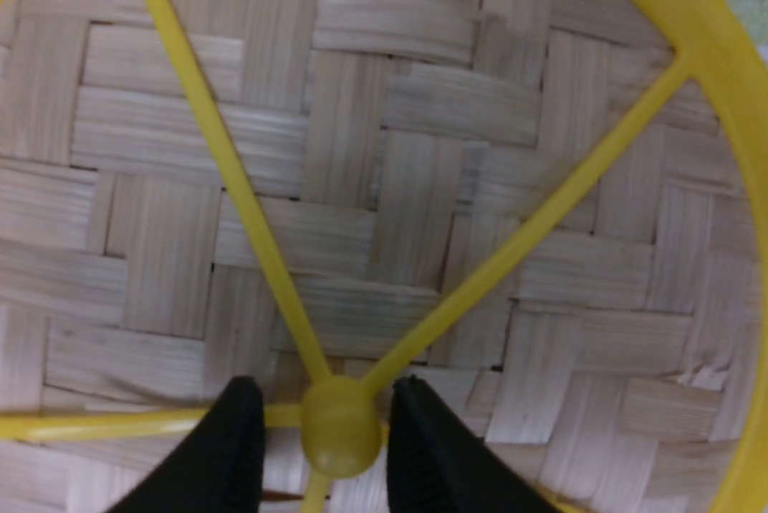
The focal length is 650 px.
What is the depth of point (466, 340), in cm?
12.2
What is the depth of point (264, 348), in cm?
12.0
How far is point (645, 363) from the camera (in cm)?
12.6
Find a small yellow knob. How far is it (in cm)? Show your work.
Pixel: (339, 422)
Opposite edges: (329, 378), (349, 477)
Size in pixels = √((349 - 329)² + (477 - 378)²) = 101 px
Real size ≈ 1.7 cm
Depth = focal length · real size / size in pixels = 650 · 1.7 / 101 = 10.9 cm
